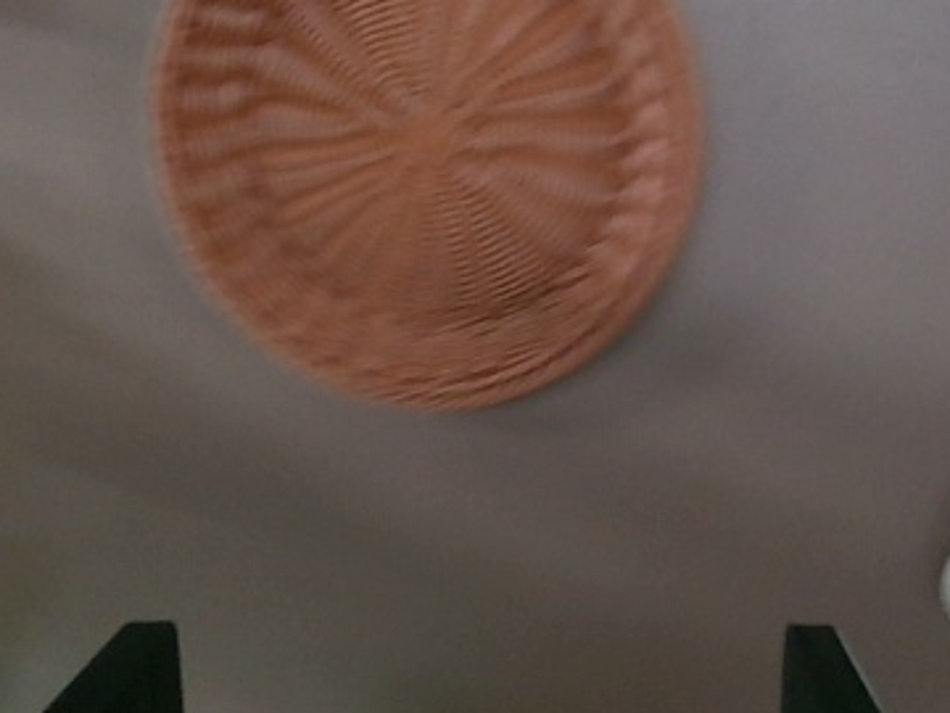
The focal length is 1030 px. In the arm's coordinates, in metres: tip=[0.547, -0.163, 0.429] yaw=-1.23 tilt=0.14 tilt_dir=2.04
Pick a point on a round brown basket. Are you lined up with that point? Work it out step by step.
Round brown basket: pixel (428, 106)
Where the gripper would land: (638, 280)
Error right in the picture ≈ -0.120 m
Error up in the picture ≈ 0.090 m
Picture right, in the arm's axes = (cos(yaw), sin(yaw)) = (cos(-1.23), sin(-1.23)) = (0.334, -0.942)
Picture up, in the arm's axes = (-sin(yaw), cos(yaw)) = (0.942, 0.334)
Move = error right × picture right + error up × picture up = -0.120 × (0.334, -0.942) + 0.090 × (0.942, 0.334) = (0.045, 0.143) m
New position = tip + move = (0.547, -0.163) + (0.045, 0.143) = (0.592, -0.020) m
Distance to move = √(0.045² + 0.143²) = 0.150 m
Lined up (within 0.02 m)? 0.150 ≥ 0.02, so no
